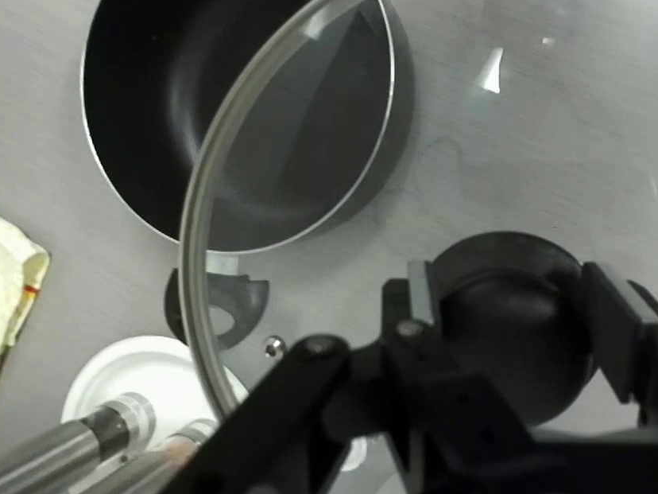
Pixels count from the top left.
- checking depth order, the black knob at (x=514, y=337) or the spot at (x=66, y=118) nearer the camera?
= black knob at (x=514, y=337)
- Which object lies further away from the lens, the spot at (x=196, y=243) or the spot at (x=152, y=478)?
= spot at (x=152, y=478)
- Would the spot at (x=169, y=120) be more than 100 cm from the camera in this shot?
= No
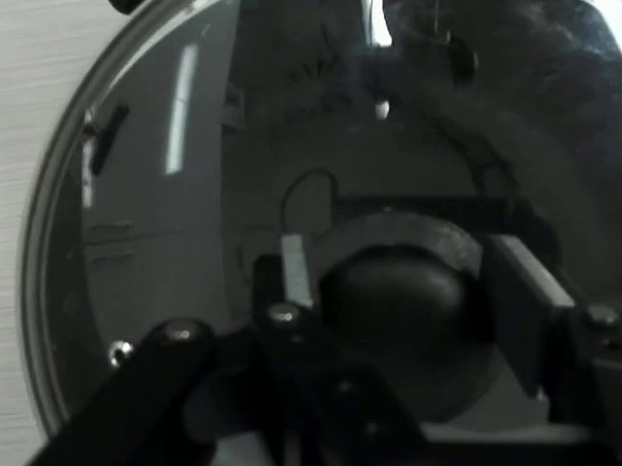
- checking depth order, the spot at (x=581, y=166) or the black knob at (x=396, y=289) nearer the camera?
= black knob at (x=396, y=289)
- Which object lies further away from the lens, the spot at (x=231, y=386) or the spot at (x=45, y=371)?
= spot at (x=45, y=371)
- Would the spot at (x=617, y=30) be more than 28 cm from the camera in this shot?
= No
